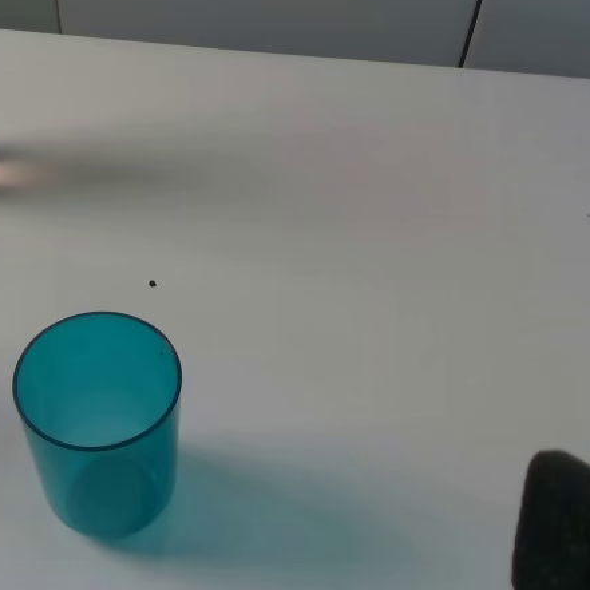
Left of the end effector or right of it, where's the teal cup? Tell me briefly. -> From what I can see, left.
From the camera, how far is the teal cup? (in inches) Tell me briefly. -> Looks like 16.2 in.
